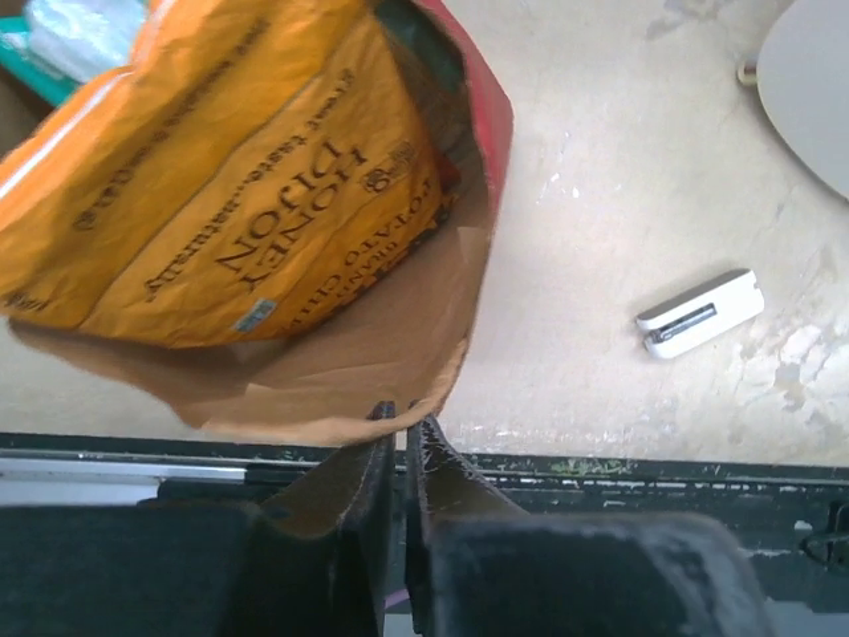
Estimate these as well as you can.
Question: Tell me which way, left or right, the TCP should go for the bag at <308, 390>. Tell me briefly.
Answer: Should be left.

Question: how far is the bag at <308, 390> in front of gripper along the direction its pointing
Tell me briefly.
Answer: Close to 53 millimetres.

